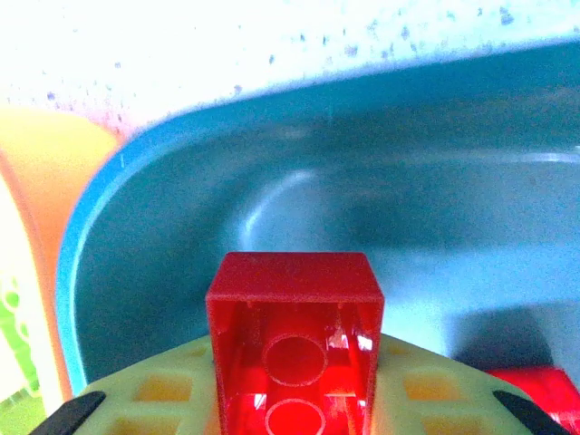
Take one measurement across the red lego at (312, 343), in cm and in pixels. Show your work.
Actual size ~ 3.2 cm
Opposite edges: (212, 343), (378, 343)
Size in the image = 378 - 212 = 166 px
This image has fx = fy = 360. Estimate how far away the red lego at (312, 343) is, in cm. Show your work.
Distance from the camera = focal length * actual size / size in the image = 360 * 3.2 / 166 = 6.9 cm
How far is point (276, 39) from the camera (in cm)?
11.5
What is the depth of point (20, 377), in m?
0.176
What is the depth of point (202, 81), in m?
0.127
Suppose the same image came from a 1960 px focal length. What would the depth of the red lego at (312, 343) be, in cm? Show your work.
Distance from the camera = focal length * actual size / size in the image = 1960 * 3.2 / 166 = 37.8 cm
